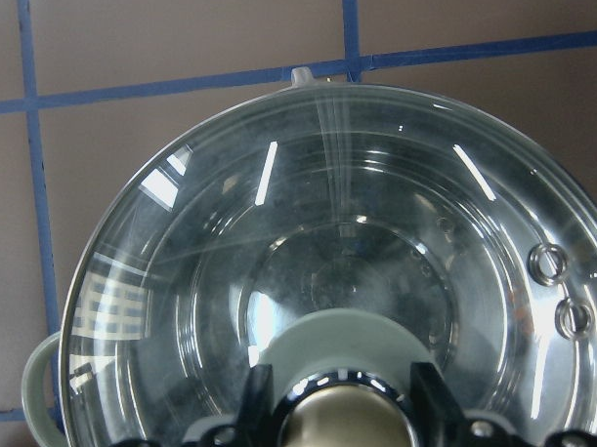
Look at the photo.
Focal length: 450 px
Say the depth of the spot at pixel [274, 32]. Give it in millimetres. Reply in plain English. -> Seen from the camera, the spot at pixel [274, 32] lies at a depth of 314 millimetres.
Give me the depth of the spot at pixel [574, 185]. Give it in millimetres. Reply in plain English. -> In camera coordinates, the spot at pixel [574, 185] has a depth of 175 millimetres.
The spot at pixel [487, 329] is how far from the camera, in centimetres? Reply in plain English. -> The distance from the camera to the spot at pixel [487, 329] is 24.5 centimetres.
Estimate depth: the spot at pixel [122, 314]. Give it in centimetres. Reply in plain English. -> The camera sees the spot at pixel [122, 314] at a depth of 20.9 centimetres.
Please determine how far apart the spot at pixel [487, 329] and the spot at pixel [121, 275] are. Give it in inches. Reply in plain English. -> The actual distance between the spot at pixel [487, 329] and the spot at pixel [121, 275] is close to 7.5 inches.
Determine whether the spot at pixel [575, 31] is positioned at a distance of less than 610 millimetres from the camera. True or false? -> true
